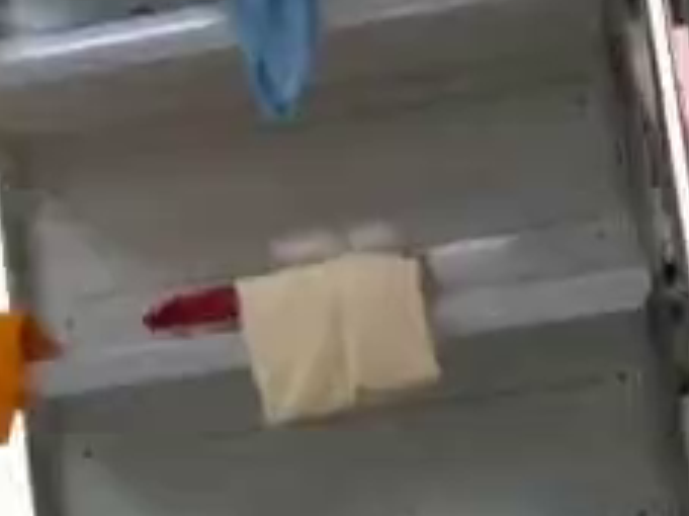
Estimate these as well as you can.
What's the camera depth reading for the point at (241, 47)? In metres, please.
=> 1.12 m
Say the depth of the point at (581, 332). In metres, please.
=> 1.36 m
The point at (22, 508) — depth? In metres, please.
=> 1.58 m
